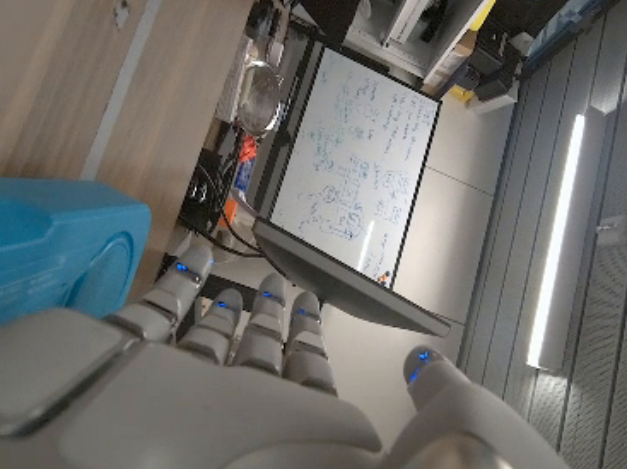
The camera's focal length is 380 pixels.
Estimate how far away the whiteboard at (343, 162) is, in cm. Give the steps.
Actual size ≈ 71.5 cm
Edges: (294, 146), (416, 186)
Size in pixels = sqrt((416 - 294)^2 + (186 - 146)^2) = 128 px
Distance = focal length * actual size / size in pixels = 380 * 71.5 / 128 = 212.3 cm
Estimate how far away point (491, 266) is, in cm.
234.7
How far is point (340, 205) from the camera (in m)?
2.061
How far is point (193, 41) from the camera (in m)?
0.367
